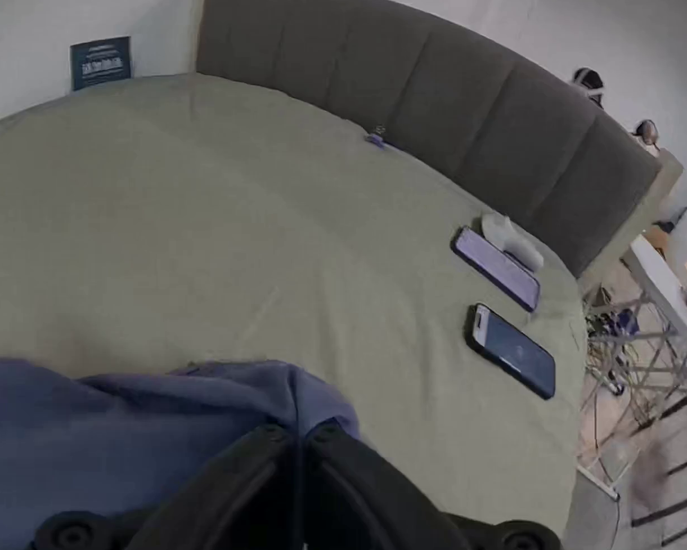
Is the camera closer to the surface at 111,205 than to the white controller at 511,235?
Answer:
yes
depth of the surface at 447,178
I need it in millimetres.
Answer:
Measured from the camera, the surface at 447,178 is 567 mm away.
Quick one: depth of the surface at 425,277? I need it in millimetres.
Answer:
The surface at 425,277 appears at a camera distance of 378 mm.
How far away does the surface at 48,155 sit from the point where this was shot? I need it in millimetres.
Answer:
The z-distance from the camera to the surface at 48,155 is 313 mm.
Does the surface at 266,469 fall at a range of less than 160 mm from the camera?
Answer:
yes
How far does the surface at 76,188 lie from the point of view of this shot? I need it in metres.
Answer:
The surface at 76,188 lies at roughly 0.288 m from the camera.
